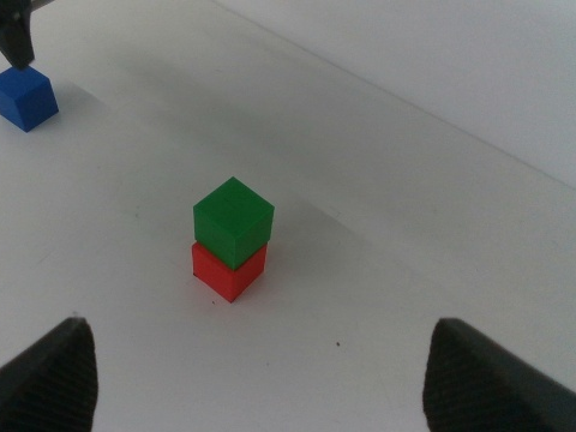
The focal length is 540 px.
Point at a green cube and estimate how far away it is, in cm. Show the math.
Position in the image: (233, 214)
Edge pixels: (205, 198), (262, 246)
Apparent size = sqrt((262 - 205)^2 + (246 - 198)^2) = 75 px
Real size ≈ 6.8 cm
Distance from the camera = focal length * real size / apparent size = 540 * 6.8 / 75 = 49.0 cm
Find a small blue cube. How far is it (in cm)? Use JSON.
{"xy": [22, 90], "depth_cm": 60.6}
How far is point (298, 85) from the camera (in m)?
0.723
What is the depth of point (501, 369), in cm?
9.2
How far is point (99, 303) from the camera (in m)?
0.508
